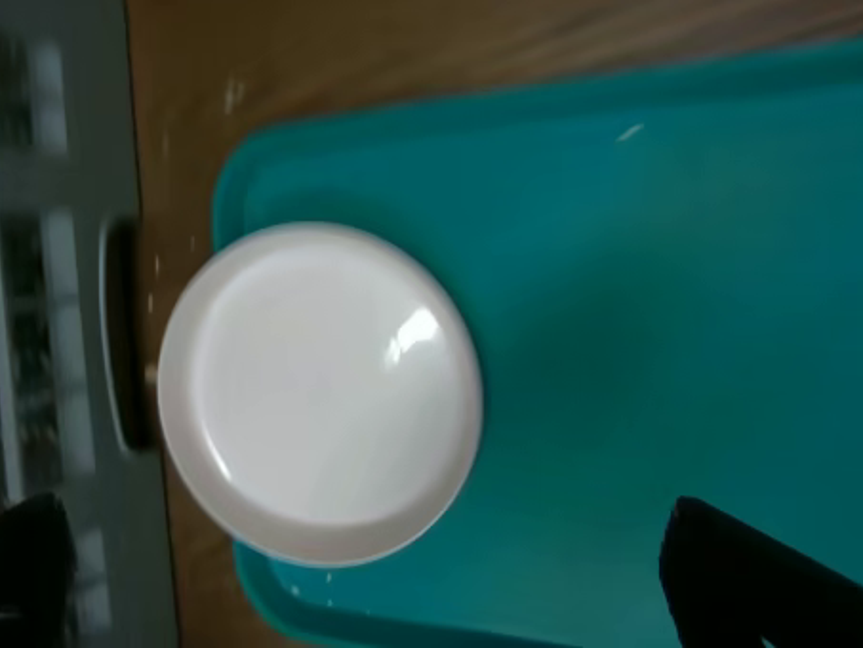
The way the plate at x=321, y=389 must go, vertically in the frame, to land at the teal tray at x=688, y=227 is up.
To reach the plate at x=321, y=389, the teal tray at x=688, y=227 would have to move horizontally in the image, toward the left.
